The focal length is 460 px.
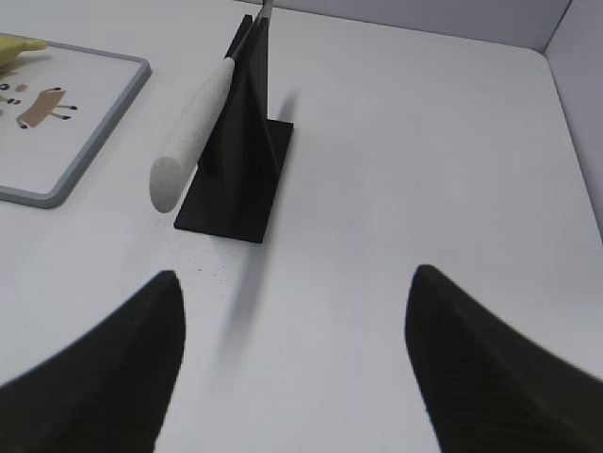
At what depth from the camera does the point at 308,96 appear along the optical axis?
0.532 meters

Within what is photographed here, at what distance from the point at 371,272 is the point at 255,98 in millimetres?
173

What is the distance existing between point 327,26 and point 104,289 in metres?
0.446

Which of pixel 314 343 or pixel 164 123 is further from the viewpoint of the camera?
pixel 164 123

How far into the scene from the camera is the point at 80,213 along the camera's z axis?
1.339 feet

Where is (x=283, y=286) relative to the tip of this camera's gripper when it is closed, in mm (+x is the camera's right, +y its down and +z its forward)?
(-15, 38, 255)

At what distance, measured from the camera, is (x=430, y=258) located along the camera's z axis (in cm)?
40.4

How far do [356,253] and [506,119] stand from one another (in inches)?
10.51

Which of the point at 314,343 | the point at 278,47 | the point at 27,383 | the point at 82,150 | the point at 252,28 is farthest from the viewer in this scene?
the point at 278,47

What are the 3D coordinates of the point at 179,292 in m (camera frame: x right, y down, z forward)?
(-0.030, 0.020, 0.113)

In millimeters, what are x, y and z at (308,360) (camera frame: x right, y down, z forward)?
(4, 111, 340)

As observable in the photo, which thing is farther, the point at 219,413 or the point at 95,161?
the point at 95,161

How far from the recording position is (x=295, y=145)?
48.0cm

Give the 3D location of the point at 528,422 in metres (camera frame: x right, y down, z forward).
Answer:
(0.031, 0.030, 0.065)

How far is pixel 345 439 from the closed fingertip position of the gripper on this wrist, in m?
0.229

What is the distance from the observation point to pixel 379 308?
370mm

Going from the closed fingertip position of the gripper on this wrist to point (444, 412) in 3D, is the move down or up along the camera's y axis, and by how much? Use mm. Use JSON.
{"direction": "down", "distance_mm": 18}

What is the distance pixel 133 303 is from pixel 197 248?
0.300 meters

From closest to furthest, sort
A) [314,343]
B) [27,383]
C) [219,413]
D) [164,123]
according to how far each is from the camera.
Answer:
[27,383] → [219,413] → [314,343] → [164,123]

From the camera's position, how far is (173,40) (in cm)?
58.0

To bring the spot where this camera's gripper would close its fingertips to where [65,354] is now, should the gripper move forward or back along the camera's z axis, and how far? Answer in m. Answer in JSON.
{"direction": "back", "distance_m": 0.041}

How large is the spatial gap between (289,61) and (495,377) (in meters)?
0.540

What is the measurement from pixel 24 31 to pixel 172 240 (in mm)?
376

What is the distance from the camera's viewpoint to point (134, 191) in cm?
42.8

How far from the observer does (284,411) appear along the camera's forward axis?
0.317 m

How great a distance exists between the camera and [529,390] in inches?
2.70
